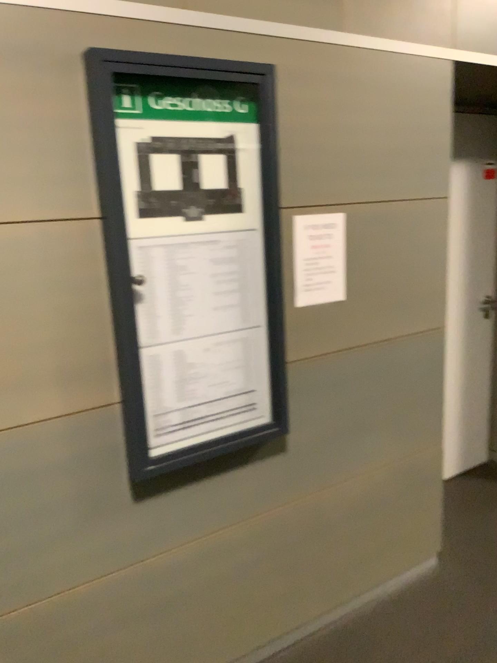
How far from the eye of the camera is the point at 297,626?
2053 millimetres

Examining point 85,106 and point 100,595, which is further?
point 100,595

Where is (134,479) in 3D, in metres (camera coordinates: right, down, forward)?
(-0.32, 0.45, 1.60)

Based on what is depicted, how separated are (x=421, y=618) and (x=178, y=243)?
5.69 feet

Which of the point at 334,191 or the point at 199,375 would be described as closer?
the point at 199,375

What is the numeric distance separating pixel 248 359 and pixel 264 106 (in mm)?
755

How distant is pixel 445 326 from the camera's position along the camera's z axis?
225cm

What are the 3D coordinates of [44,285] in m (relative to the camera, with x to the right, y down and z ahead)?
(-0.51, -0.10, 1.40)

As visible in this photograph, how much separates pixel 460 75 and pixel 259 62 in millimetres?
1475

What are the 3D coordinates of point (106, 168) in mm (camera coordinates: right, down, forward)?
(-353, -389, 1388)

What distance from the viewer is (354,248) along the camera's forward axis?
191 cm

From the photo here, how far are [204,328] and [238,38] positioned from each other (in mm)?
831

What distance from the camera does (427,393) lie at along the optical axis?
223cm

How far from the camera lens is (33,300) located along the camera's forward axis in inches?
54.6

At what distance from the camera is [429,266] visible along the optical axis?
214 cm

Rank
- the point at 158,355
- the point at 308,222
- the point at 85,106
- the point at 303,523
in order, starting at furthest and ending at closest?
the point at 303,523 > the point at 308,222 > the point at 158,355 > the point at 85,106

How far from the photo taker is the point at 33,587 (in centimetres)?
150

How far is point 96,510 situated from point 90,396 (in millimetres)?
331

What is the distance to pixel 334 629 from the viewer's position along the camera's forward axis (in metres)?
2.12

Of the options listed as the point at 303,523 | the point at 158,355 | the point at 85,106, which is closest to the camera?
the point at 85,106

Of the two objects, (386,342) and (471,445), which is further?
(471,445)

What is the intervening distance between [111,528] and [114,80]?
1206 mm

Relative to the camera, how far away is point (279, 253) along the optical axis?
5.57 ft
